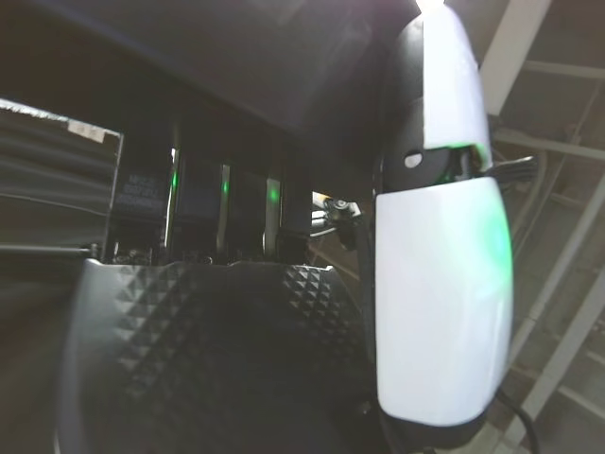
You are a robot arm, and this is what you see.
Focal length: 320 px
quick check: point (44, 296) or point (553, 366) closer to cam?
point (44, 296)

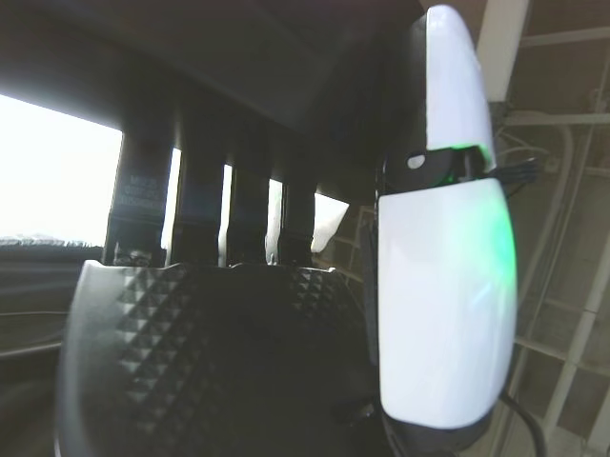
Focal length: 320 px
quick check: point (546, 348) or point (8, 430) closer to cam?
point (8, 430)

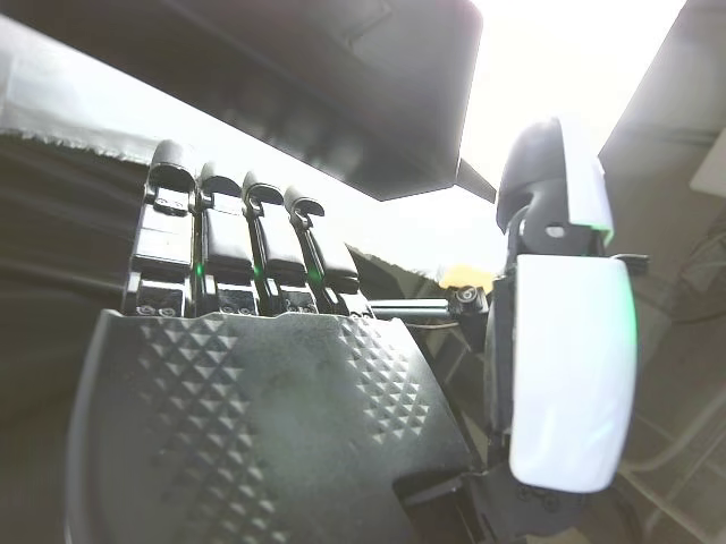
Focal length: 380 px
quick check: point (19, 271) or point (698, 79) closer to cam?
point (19, 271)

